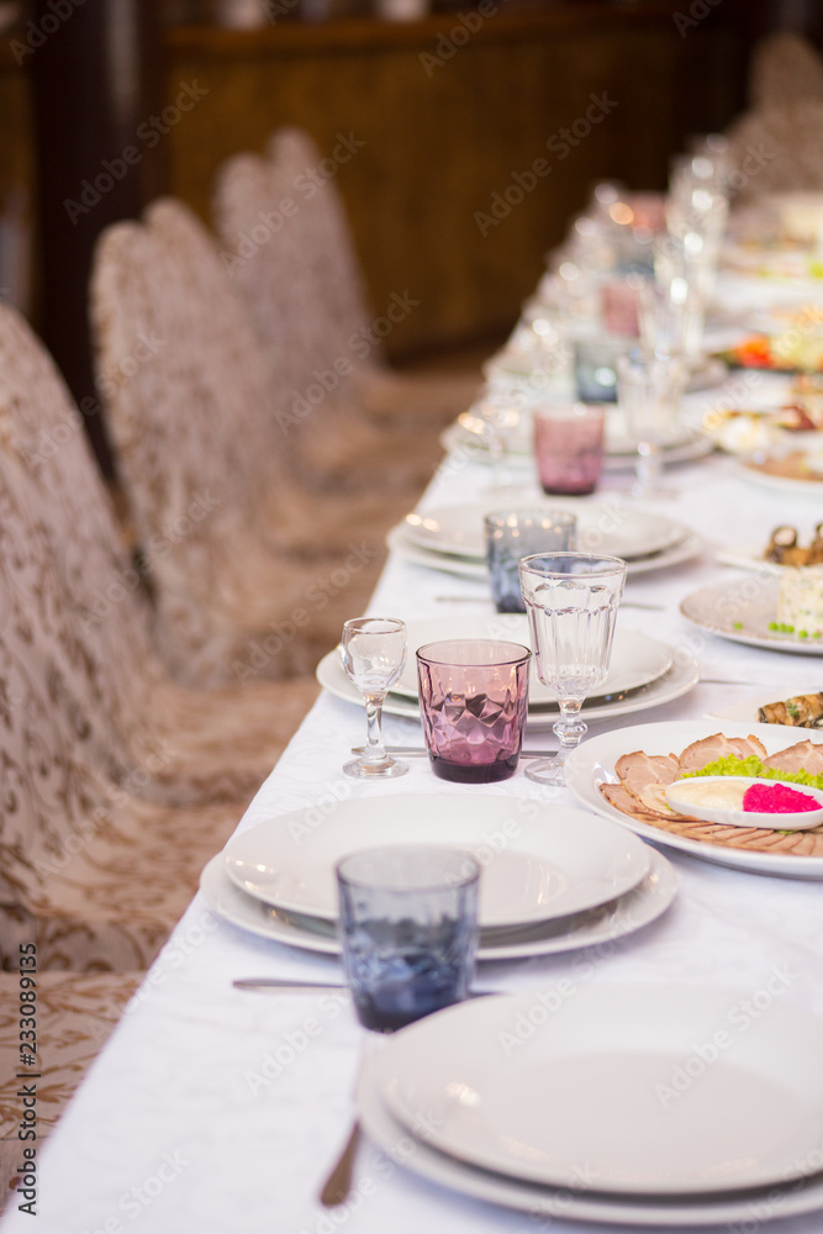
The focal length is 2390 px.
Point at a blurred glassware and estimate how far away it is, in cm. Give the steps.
Pixel: (650, 411)
Edges: (650, 352), (650, 499)
Span in the image = 499 - 352 = 147 px
Real span ≈ 15.1 cm
Distance = focal length × real span / span in the image = 2390 × 15.1 / 147 = 245.5 cm
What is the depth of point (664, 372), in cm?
245.7
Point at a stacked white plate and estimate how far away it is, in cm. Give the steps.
Pixel: (505, 838)
Edges: (209, 864), (671, 875)
Span in the image = √((671 - 209)² + (875 - 864)²) = 462 px
Real span ≈ 27.3 cm
Distance = focal length × real span / span in the image = 2390 × 27.3 / 462 = 141.2 cm
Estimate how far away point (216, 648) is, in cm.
279.7
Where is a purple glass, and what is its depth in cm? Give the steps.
Pixel: (473, 707)
Edges: (473, 638), (474, 782)
Span in the image = √((474 - 473)² + (782 - 638)²) = 144 px
Real span ≈ 9.5 cm
Distance = focal length × real span / span in the image = 2390 × 9.5 / 144 = 157.7 cm
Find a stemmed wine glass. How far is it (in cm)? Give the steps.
Pixel: (569, 637)
Edges: (559, 782), (576, 553)
Span in the image = √((576 - 559)² + (782 - 553)²) = 230 px
Real span ≈ 15.4 cm
Distance = focal length × real span / span in the image = 2390 × 15.4 / 230 = 160.0 cm
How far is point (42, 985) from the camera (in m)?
1.913
